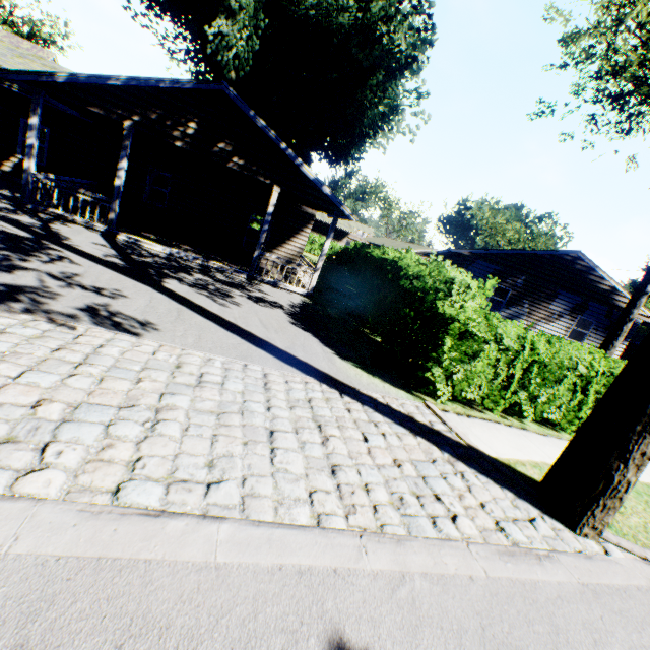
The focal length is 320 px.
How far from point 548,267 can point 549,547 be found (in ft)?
62.9

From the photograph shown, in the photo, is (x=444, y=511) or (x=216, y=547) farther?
(x=444, y=511)

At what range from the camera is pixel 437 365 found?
278 inches

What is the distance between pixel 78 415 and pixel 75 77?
11.2m

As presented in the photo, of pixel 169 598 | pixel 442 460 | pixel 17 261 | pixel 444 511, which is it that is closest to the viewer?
pixel 169 598

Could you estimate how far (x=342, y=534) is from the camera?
10.3 ft

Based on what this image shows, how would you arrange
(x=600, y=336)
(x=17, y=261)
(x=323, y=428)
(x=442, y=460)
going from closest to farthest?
(x=323, y=428), (x=442, y=460), (x=17, y=261), (x=600, y=336)

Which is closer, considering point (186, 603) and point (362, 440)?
point (186, 603)

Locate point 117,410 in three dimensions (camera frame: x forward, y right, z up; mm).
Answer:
(3521, -2250, -930)

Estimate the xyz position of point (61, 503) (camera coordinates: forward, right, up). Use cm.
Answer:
(247, -201, -136)

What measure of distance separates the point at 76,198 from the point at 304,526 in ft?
53.7

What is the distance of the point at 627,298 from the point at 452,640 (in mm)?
23046

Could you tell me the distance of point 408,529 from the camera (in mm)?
3488

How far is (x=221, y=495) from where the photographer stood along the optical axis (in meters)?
3.05

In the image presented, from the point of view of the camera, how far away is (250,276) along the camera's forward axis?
41.9 ft

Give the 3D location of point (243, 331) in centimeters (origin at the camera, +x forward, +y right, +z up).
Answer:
(730, -184, -15)

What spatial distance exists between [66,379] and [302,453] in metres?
2.86

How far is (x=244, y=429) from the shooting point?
157 inches

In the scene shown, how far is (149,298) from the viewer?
7.18 metres

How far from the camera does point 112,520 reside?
249 cm

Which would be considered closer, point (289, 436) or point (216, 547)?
point (216, 547)

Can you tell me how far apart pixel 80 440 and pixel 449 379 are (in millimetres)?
6603

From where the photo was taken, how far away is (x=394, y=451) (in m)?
4.78
